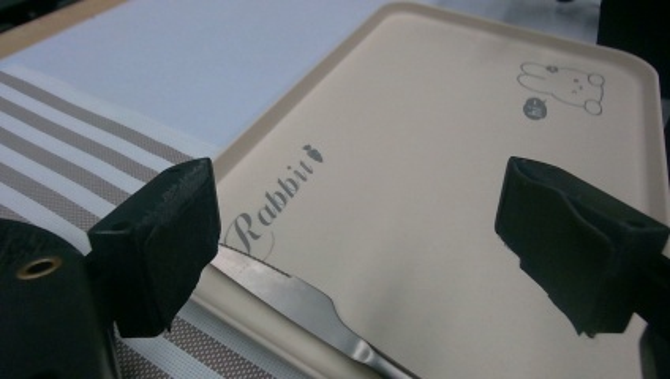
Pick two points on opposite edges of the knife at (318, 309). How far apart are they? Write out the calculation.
Actual size ≈ 1.9 cm
Edges: (306, 328), (327, 297)
Apparent size = √((327 - 306)² + (328 - 297)²) = 37 px
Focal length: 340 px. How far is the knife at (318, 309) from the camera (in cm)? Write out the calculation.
Depth = focal length × actual size / apparent size = 340 × 1.9 / 37 = 17.5 cm
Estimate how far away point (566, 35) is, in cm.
37.8
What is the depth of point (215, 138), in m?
0.26
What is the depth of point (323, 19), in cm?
39.4
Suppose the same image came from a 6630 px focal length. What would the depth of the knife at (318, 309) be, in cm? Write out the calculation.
Depth = focal length × actual size / apparent size = 6630 × 1.9 / 37 = 340.5 cm
